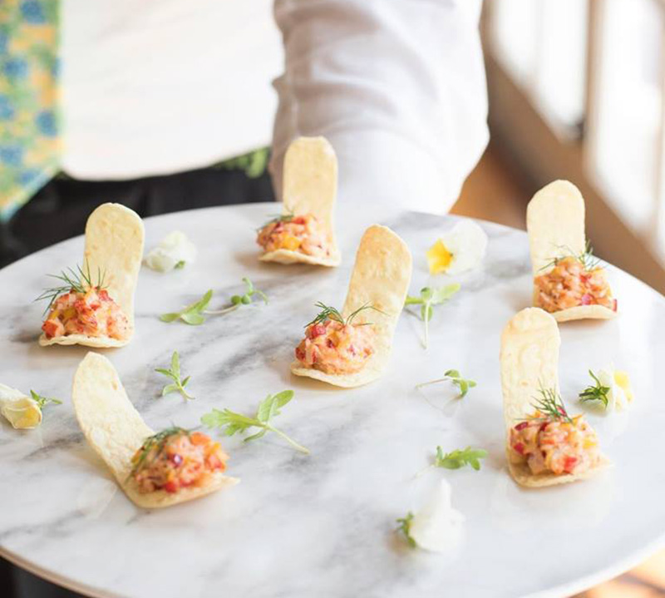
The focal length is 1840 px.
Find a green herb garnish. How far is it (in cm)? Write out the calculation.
Position in the image: (254, 422)
Edge pixels: (201, 421), (278, 414)
Size in pixels = sqrt((278 - 201)^2 + (421 - 414)^2) = 77 px
True size: about 3.3 cm
Distance from the camera = focal length * true size / size in pixels = 1840 * 3.3 / 77 = 78.9 cm
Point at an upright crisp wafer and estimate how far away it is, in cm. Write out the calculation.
Position in the image: (121, 432)
Edge pixels: (76, 370), (178, 501)
Size in pixels = sqrt((178 - 76)^2 + (501 - 370)^2) = 166 px
True size: about 6.9 cm
Distance from the camera = focal length * true size / size in pixels = 1840 * 6.9 / 166 = 76.5 cm
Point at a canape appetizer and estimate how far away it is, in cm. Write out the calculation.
Position in the image: (542, 407)
Edge pixels: (519, 313), (559, 482)
Size in pixels = sqrt((559 - 519)^2 + (482 - 313)^2) = 174 px
True size: about 7.2 cm
Distance from the camera = focal length * true size / size in pixels = 1840 * 7.2 / 174 = 76.1 cm
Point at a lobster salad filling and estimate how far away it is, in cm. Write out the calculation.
Position in the image: (176, 461)
Edge pixels: (131, 470), (224, 452)
Size in pixels = sqrt((224 - 131)^2 + (470 - 452)^2) = 95 px
True size: about 3.8 cm
Distance from the camera = focal length * true size / size in pixels = 1840 * 3.8 / 95 = 73.6 cm
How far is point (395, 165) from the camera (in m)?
1.050
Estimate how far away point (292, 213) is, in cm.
94.4
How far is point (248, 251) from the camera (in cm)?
93.9
